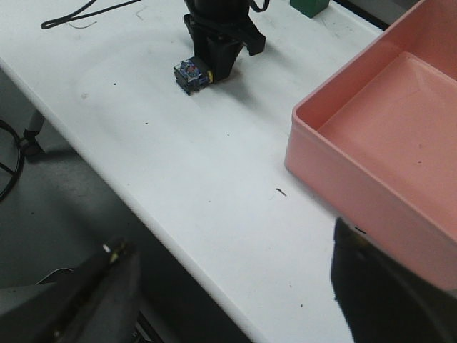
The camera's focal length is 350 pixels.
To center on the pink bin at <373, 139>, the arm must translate right.
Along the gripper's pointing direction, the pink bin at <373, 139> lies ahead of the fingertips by 34.2 cm.
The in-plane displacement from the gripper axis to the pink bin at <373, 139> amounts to 18.5 cm right and 6.1 cm down.
